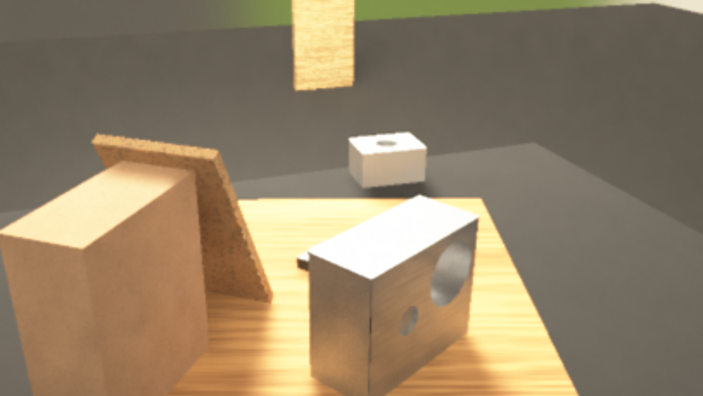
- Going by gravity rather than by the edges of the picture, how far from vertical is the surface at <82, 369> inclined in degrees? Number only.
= 0
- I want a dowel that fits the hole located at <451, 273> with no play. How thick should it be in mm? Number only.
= 43
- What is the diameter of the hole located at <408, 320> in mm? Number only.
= 19
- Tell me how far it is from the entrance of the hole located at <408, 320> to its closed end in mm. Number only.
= 3
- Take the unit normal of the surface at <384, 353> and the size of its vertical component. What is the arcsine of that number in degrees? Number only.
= 0
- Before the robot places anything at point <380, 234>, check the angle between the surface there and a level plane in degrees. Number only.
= 0
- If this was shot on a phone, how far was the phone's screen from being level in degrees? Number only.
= 66
